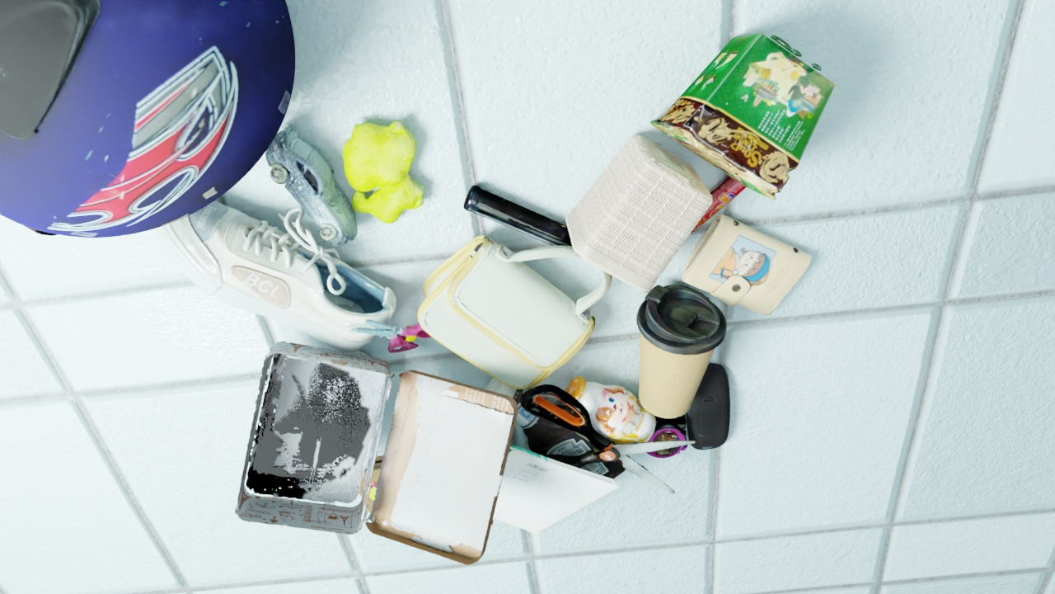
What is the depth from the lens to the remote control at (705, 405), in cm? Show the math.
Edges: (710, 362), (710, 448)
Physical size across the view ≈ 10.3 cm
Apparent size = 448 - 362 = 86 px
Focal length ≈ 760 px
Distance = focal length * physical size / apparent size = 760 * 10.3 / 86 = 91.0 cm
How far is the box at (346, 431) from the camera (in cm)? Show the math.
Edges: (251, 428), (503, 476)
Physical size across the view ≈ 26.4 cm
Apparent size = sqrt((503 - 251)^2 + (476 - 428)^2) = 257 px
Distance = focal length * physical size / apparent size = 760 * 26.4 / 257 = 78.1 cm
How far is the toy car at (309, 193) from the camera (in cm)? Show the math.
Edges: (273, 140), (354, 238)
Physical size across the view ≈ 12.0 cm
Apparent size = sqrt((354 - 273)^2 + (238 - 140)^2) = 127 px
Distance = focal length * physical size / apparent size = 760 * 12.0 / 127 = 71.8 cm
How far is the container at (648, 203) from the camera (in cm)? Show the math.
Edges: (677, 157), (598, 267)
Physical size across the view ≈ 12.9 cm
Apparent size = sqrt((677 - 598)^2 + (267 - 157)^2) = 135 px
Distance = focal length * physical size / apparent size = 760 * 12.9 / 135 = 72.6 cm
